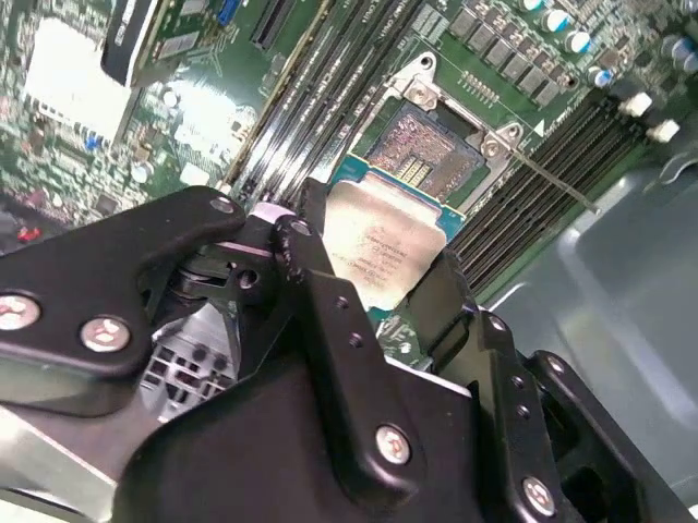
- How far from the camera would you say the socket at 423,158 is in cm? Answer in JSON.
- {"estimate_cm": 22.2}
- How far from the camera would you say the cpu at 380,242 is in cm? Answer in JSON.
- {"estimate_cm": 14.4}
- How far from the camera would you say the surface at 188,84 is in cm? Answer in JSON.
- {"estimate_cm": 20.9}
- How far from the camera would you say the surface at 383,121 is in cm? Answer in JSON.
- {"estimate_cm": 21.4}
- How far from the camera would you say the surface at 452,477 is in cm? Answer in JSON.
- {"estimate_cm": 7.1}
